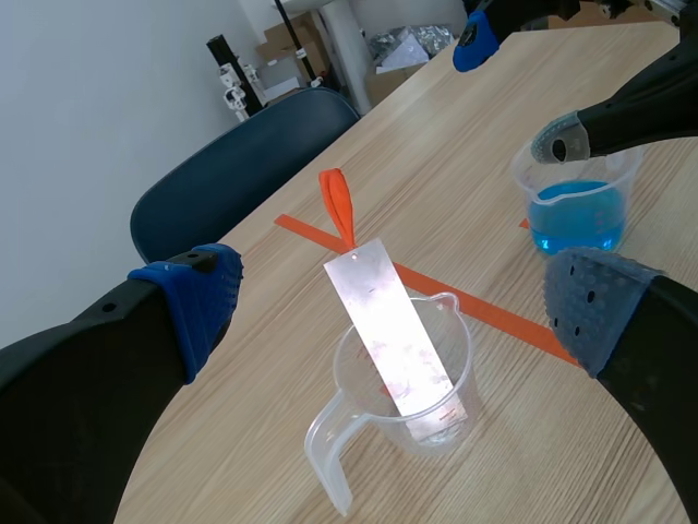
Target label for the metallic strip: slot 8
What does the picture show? Robot grippers are around a wooden table holding a clear handled cup with a shiny metallic strip in it, a clear cup of blue liquid and orange tape, with a dark blue chair behind.
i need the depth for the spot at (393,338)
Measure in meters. 0.301 metres
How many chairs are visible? One
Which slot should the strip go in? Slot 8
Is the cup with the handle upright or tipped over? Upright
